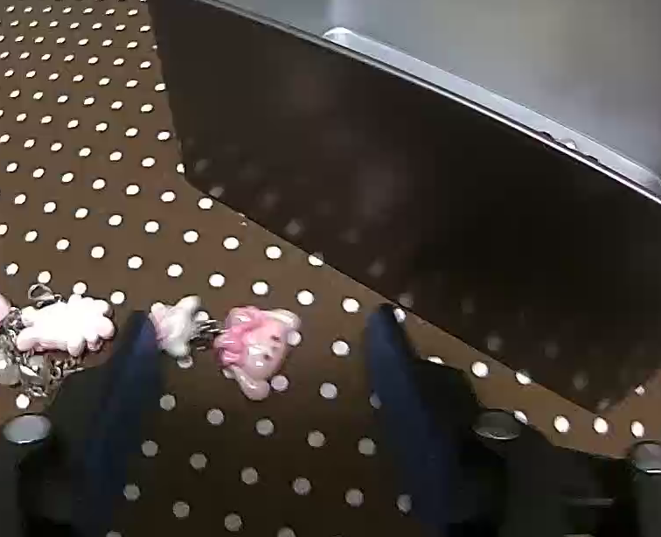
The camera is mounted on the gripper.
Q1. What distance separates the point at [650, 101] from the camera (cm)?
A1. about 14.7 cm

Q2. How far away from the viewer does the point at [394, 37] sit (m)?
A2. about 0.187 m

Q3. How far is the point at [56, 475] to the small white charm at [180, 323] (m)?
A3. about 0.065 m

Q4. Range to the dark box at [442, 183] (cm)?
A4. about 9.9 cm

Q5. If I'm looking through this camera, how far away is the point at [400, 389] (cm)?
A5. about 9.8 cm

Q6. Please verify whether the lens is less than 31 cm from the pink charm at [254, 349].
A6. yes

